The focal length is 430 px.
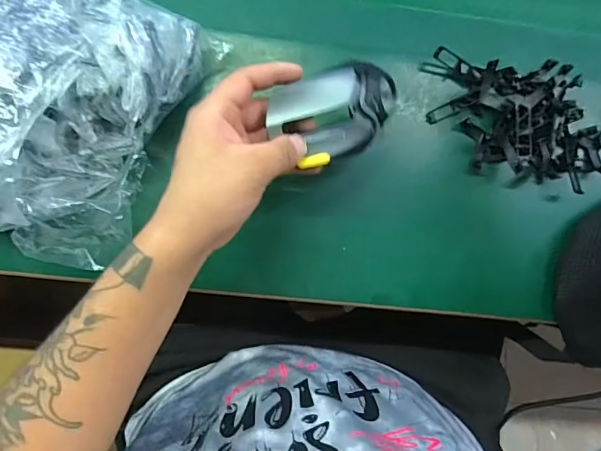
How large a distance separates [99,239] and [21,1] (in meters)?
0.18

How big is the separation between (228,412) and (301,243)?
161mm

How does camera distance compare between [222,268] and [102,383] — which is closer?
[102,383]

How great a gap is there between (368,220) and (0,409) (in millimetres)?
324

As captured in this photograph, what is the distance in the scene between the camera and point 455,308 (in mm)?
437

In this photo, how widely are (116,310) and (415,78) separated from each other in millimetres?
344

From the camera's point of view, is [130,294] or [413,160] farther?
[413,160]

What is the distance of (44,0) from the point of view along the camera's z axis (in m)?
0.31

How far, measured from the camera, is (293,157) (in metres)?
0.32

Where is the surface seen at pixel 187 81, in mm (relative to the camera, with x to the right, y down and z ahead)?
(-100, -127, 382)

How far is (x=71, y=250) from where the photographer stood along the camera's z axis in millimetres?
375

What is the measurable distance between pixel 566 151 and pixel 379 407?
30.7 centimetres

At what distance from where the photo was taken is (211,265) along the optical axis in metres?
0.39

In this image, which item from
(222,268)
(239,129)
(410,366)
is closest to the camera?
(239,129)

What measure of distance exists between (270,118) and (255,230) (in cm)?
11.8

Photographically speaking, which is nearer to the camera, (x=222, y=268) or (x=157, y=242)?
(x=157, y=242)

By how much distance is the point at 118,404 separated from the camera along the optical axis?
1.028ft

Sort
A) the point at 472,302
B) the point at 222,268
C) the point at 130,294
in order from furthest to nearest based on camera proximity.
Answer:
the point at 472,302 > the point at 222,268 > the point at 130,294

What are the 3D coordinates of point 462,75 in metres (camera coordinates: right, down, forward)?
(0.160, -0.148, 0.428)

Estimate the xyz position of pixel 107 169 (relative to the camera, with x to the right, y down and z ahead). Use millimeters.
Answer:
(-166, -48, 373)

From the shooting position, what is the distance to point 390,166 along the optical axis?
42.7 centimetres

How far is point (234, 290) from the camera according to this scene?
0.40 meters

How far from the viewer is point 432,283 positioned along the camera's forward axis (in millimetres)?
436
